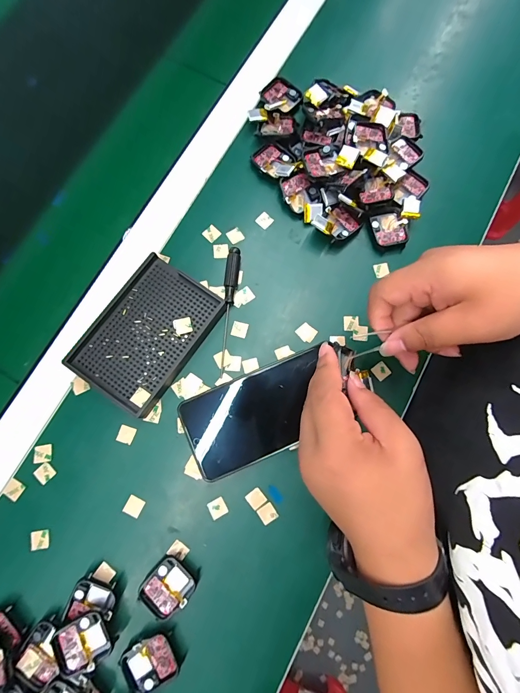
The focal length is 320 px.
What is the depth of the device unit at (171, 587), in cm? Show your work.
Edge pixels: (186, 568), (149, 610)
True span across the line of sight ≈ 4.8 cm
Apparent span = sqrt((186 - 149)^2 + (610 - 568)^2) = 56 px
Distance = focal length * true span / apparent span = 320 * 4.8 / 56 = 27.4 cm
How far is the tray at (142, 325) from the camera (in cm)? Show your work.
Edge pixels: (189, 277), (103, 392)
True span across the line of sight ≈ 14.2 cm
Apparent span = sqrt((189 - 103)^2 + (392 - 277)^2) = 144 px
Distance = focal length * true span / apparent span = 320 * 14.2 / 144 = 31.6 cm
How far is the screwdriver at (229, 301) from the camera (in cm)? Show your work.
Edge pixels: (236, 246), (220, 375)
True span across the line of sight ≈ 13.1 cm
Apparent span = sqrt((236 - 220)^2 + (375 - 246)^2) = 130 px
Distance = focal length * true span / apparent span = 320 * 13.1 / 130 = 32.2 cm
